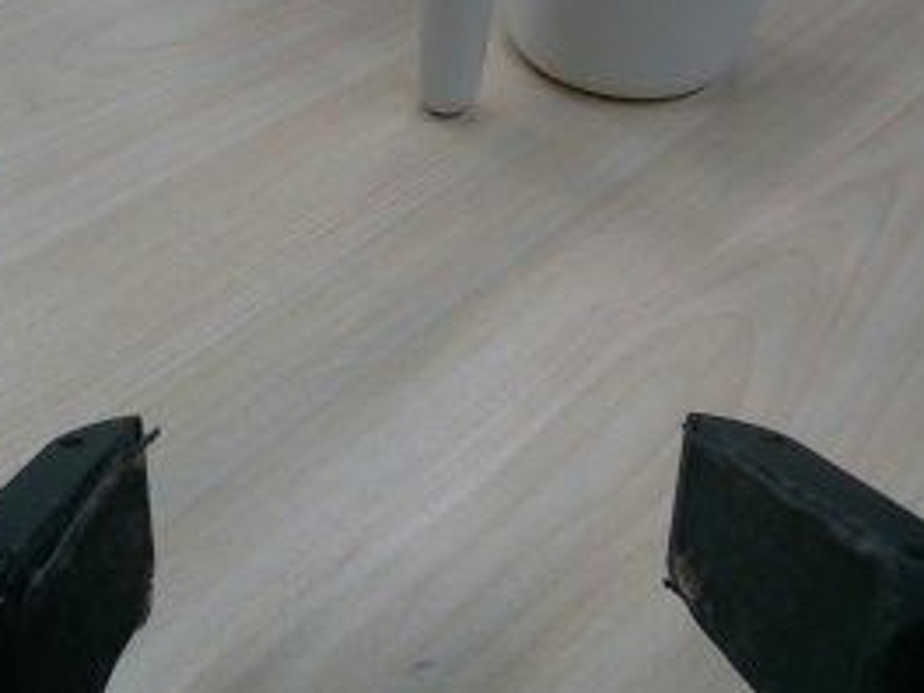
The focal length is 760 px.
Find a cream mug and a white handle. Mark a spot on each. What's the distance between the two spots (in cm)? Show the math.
Cream mug: pixel (635, 43), depth ≈ 20.4 cm
White handle: pixel (442, 29), depth ≈ 19.6 cm
Difference in the image plane ≈ 5.3 cm
Depth difference = 20.4 − 19.6 = 0.8 cm
Distance = √(difference in the image plane² + depth difference²) = √(5.3² + 0.8²) = 5.4 cm
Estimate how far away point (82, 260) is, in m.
0.181
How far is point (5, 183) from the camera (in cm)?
19.7
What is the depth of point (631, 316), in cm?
17.2
